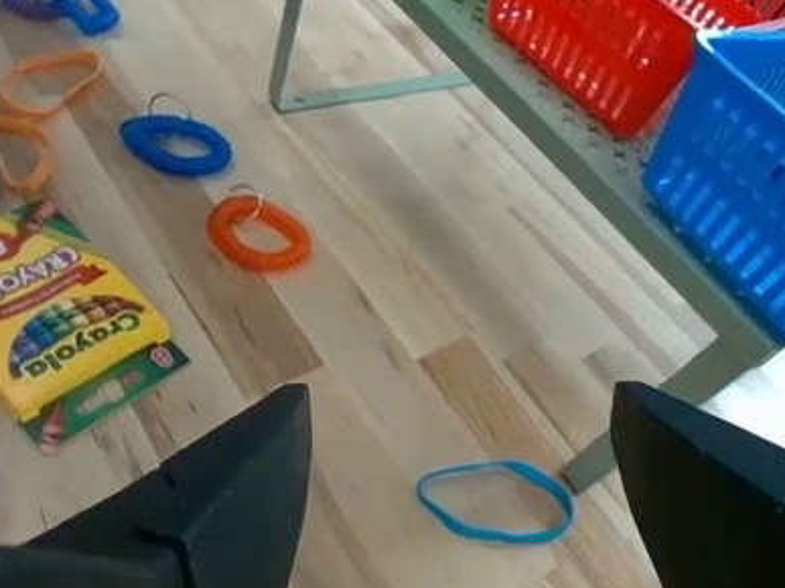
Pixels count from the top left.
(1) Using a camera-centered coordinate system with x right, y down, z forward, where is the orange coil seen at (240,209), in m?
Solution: (-0.097, -0.046, 0.368)
